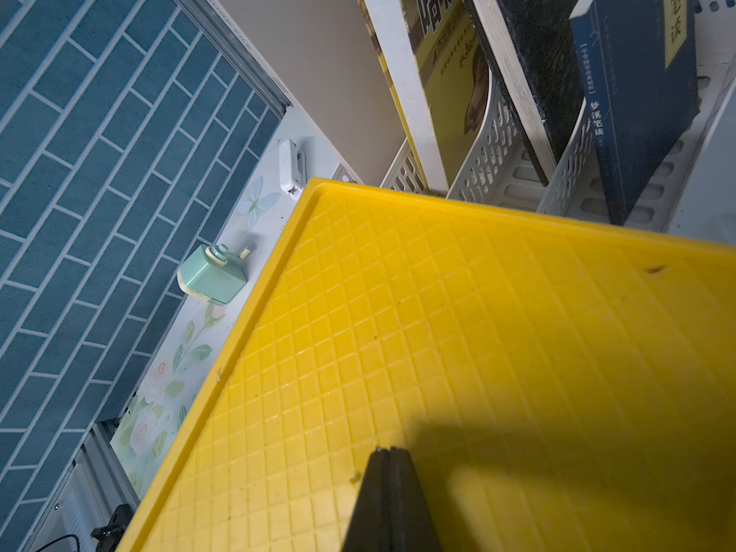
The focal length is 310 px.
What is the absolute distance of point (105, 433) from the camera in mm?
594

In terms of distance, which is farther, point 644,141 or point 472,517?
point 644,141

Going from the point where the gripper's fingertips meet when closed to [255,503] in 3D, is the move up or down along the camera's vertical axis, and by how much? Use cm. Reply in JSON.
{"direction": "down", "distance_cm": 2.7}

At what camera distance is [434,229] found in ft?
0.401

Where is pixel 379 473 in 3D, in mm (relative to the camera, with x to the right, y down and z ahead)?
(3, 49, 80)

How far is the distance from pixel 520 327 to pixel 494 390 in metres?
0.020

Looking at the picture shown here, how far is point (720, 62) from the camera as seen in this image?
0.292 metres

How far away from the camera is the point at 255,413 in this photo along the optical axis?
0.133 m

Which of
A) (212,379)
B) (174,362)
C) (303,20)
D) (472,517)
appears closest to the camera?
(472,517)

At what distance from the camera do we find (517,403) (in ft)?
0.285

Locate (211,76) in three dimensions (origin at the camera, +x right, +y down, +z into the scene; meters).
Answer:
(-0.303, -0.362, 0.635)

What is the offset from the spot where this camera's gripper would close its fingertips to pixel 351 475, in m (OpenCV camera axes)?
(-0.011, 0.009, 0.010)

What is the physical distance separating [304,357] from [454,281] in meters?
0.068

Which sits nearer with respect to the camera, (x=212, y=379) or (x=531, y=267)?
(x=531, y=267)

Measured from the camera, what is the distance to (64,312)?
549 millimetres

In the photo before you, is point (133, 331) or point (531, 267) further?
point (133, 331)

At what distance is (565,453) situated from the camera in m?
0.078

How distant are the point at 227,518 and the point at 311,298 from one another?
8.7 cm

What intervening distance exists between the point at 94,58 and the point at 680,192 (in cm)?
77.9

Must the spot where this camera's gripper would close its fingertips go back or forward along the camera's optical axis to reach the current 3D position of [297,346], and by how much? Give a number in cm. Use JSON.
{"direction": "forward", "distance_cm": 4.1}

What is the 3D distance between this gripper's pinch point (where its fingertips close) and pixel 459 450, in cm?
2.3

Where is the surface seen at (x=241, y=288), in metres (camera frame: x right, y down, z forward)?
(-0.214, 0.021, 0.543)

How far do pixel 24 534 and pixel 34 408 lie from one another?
0.229 metres

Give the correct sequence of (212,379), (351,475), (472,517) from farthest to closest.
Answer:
(212,379) → (351,475) → (472,517)

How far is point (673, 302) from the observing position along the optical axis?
0.253 ft

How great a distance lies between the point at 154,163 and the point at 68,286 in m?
0.242

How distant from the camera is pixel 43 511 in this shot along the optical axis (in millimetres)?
586
